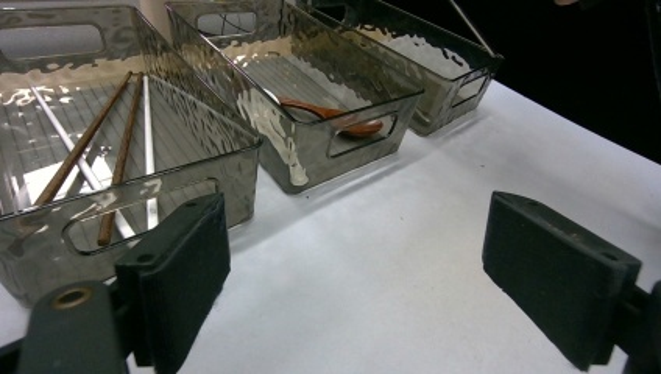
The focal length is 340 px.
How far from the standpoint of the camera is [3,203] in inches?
9.39

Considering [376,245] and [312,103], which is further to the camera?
[312,103]

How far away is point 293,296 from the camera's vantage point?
233 millimetres

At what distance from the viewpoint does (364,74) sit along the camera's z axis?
0.383 metres

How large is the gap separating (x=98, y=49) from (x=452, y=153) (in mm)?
405

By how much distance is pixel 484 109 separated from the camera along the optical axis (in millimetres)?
500

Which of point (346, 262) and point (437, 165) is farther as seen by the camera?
point (437, 165)

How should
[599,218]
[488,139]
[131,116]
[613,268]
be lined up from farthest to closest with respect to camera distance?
1. [488,139]
2. [599,218]
3. [131,116]
4. [613,268]

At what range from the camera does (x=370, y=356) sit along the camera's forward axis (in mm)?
214

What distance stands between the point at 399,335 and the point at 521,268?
0.164 meters

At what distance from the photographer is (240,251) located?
0.821ft

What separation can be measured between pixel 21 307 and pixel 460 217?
0.332 meters

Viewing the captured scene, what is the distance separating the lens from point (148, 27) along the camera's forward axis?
0.323 meters

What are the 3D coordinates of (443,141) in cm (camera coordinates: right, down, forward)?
(14.0, -5.7, 41.7)

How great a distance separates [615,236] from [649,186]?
154 mm

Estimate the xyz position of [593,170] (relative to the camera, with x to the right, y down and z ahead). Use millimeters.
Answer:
(341, -22, 435)

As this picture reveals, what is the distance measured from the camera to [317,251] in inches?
10.38

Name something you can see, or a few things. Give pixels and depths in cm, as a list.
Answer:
- chopstick tray (47, 226): 16.4 cm
